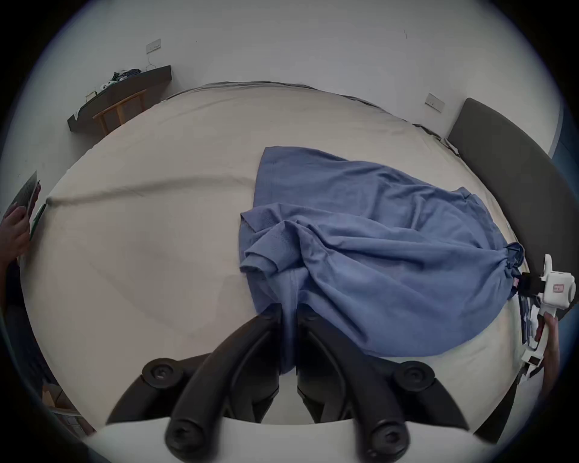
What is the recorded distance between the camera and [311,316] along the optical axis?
0.288 ft

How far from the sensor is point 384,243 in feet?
0.517

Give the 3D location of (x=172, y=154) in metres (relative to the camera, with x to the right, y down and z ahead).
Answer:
(-0.210, -0.140, 0.239)

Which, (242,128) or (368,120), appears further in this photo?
(368,120)

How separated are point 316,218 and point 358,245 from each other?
0.050m

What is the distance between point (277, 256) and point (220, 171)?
0.524ft

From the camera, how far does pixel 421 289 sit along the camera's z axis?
14.0 centimetres

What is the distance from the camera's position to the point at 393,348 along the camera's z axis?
10.5cm

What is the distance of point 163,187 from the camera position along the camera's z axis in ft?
0.617

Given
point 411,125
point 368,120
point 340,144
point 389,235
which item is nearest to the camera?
point 389,235

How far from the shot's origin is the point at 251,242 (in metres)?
0.157

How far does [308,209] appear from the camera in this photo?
17.9cm

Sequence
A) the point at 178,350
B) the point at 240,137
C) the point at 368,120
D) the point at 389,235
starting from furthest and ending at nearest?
1. the point at 368,120
2. the point at 240,137
3. the point at 389,235
4. the point at 178,350

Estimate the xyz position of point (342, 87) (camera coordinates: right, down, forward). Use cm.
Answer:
(34.8, -96.7, 83.7)

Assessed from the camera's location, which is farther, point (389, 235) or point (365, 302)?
point (389, 235)

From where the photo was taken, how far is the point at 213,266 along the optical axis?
5.55 inches

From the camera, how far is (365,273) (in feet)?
0.447

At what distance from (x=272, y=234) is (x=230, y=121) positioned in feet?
1.168

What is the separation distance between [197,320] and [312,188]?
192 millimetres

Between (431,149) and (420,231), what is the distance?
0.657 meters

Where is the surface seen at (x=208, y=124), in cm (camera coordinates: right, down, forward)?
(-19.2, -25.4, 32.3)

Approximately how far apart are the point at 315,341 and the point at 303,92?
1.028 metres
